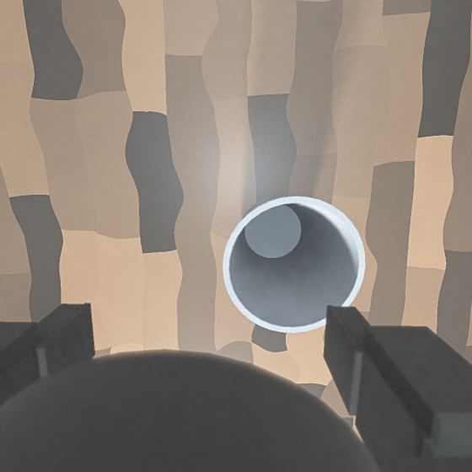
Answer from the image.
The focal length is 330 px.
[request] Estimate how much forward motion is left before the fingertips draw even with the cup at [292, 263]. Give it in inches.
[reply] 4.3 inches
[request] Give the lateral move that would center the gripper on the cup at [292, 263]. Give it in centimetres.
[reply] Right by 5.0 centimetres
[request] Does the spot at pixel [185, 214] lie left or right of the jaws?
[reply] Left
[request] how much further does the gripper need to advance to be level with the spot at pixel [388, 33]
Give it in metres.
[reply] 0.132 metres
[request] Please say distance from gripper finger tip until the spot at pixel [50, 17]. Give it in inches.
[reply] 9.2 inches
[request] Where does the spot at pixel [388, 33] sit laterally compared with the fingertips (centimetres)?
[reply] Right by 11.3 centimetres
